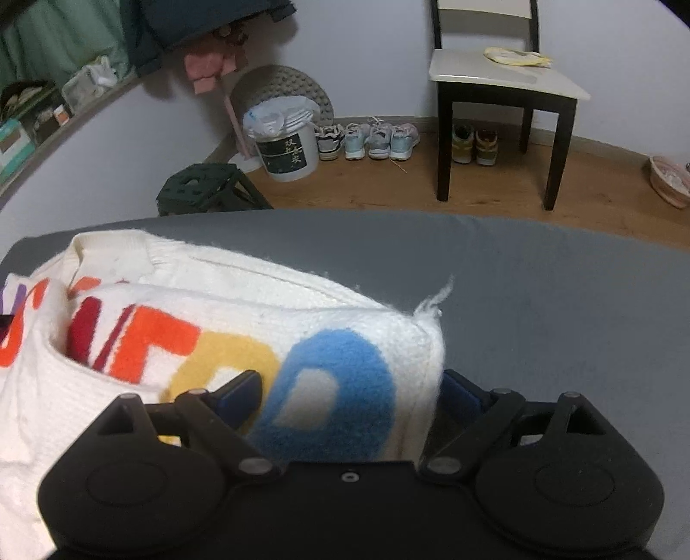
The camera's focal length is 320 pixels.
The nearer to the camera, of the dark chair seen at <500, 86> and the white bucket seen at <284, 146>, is the dark chair.
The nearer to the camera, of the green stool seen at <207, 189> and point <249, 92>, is the green stool seen at <207, 189>.
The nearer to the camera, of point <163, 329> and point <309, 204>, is point <163, 329>.
